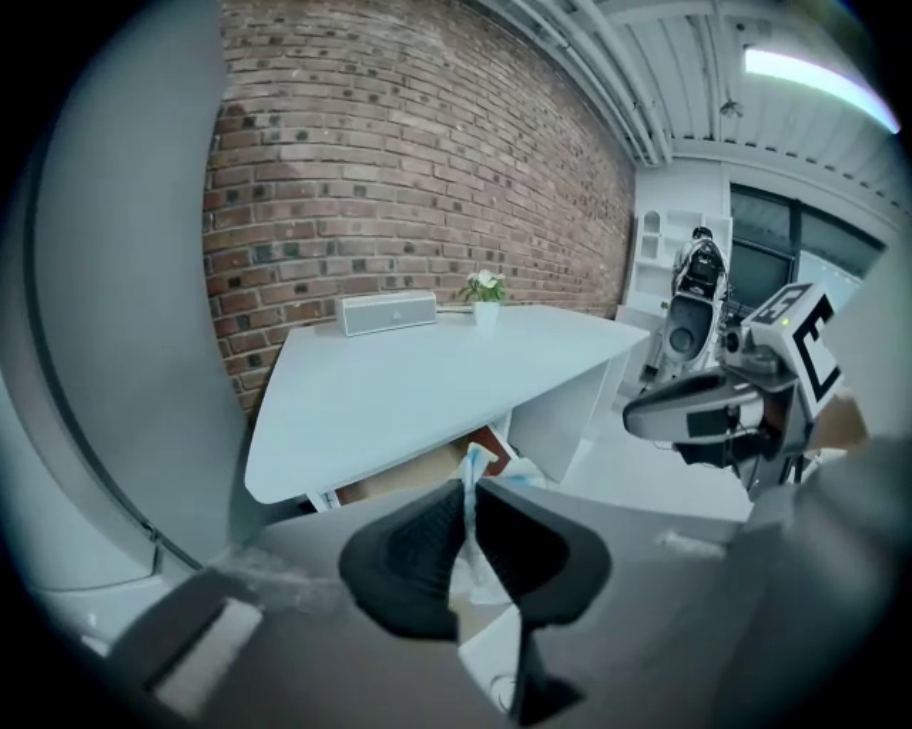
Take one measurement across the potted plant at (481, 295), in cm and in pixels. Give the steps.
Real size ≈ 12.0 cm
Opposite edges: (474, 315), (490, 273)
Size in the image = √((490 - 474)² + (315 - 273)²) = 45 px
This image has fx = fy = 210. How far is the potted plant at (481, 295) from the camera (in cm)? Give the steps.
Depth = focal length × real size / size in the image = 210 × 12.0 / 45 = 56.0 cm
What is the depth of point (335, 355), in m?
0.358
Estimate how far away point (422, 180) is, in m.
0.582
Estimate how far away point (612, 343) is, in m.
0.529
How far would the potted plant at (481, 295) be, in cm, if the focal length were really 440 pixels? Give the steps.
Depth = focal length × real size / size in the image = 440 × 12.0 / 45 = 117.3 cm
